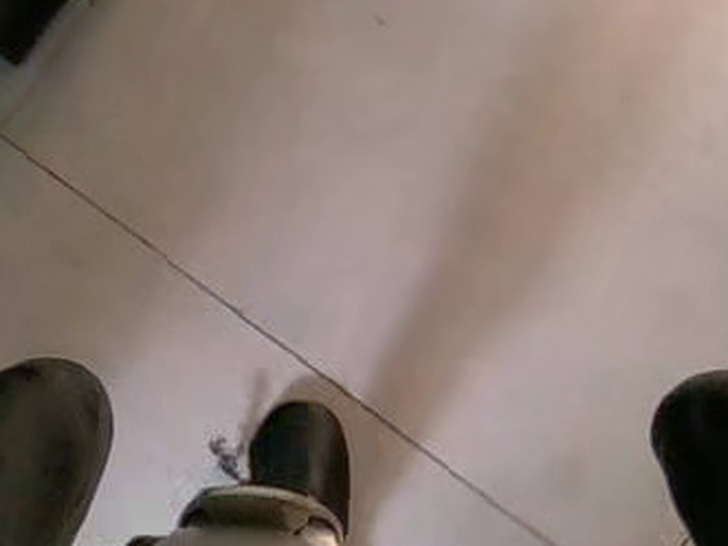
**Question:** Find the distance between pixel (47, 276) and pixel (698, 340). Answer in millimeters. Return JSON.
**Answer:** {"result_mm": 459}

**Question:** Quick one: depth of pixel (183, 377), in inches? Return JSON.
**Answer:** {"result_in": 25}

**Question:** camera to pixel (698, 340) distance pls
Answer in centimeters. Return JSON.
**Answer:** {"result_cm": 61}

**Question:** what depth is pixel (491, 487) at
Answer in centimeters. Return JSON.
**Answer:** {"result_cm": 62}

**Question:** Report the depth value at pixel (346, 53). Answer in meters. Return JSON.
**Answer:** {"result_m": 0.63}

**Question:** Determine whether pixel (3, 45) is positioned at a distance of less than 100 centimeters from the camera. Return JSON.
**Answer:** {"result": true}

